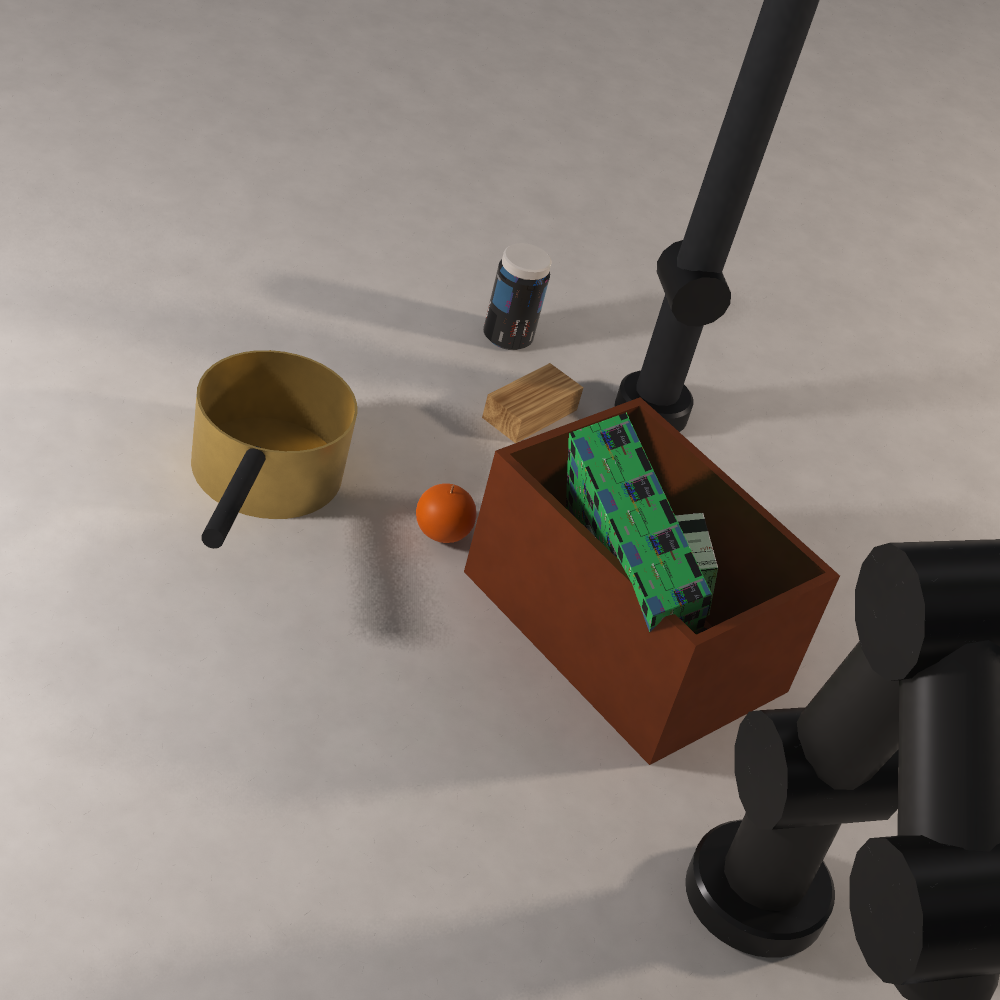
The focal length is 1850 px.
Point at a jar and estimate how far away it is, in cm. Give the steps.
Pixel: (517, 296)
Edges: (504, 348), (530, 244)
Size in the image = sqrt((530 - 504)**2 + (348 - 244)**2) = 107 px
Real size ~ 13.1 cm
Depth = focal length * real size / size in the image = 1850 * 13.1 / 107 = 226.5 cm
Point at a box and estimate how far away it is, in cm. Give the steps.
Pixel: (635, 521)
Edges: (581, 429), (668, 614)
Size in the image = sqrt((668 - 581)**2 + (614 - 429)**2) = 204 px
Real size ~ 20.3 cm
Depth = focal length * real size / size in the image = 1850 * 20.3 / 204 = 184.1 cm
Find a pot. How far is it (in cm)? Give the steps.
Pixel: (269, 419)
Edges: (192, 445), (346, 458)
Size in the image = sqrt((346 - 192)**2 + (458 - 445)**2) = 155 px
Real size ~ 16.3 cm
Depth = focal length * real size / size in the image = 1850 * 16.3 / 155 = 194.5 cm
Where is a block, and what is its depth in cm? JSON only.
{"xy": [532, 402], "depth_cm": 213.8}
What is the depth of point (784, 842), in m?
1.60
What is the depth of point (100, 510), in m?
1.92
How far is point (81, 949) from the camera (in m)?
1.53
